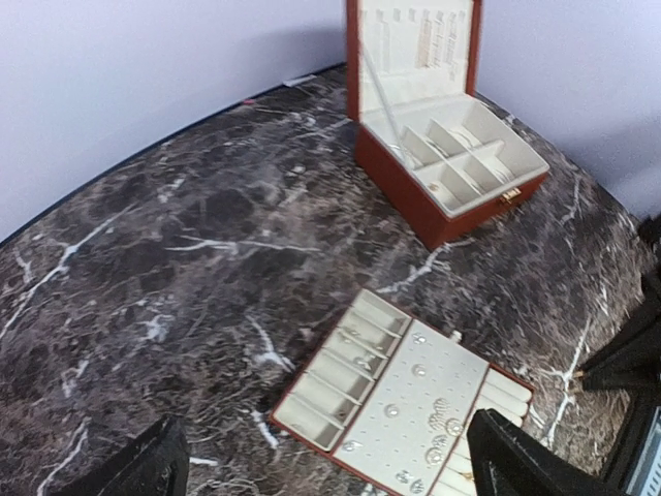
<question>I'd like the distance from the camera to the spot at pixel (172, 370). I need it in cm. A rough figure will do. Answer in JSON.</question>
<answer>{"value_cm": 30}</answer>
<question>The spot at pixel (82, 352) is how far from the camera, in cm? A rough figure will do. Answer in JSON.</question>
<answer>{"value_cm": 29}</answer>
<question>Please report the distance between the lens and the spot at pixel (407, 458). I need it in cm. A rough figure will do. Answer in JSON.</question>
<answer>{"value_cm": 25}</answer>
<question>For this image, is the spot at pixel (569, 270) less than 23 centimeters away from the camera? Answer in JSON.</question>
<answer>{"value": false}</answer>
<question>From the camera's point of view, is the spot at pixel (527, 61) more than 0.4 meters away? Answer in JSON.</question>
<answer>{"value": true}</answer>
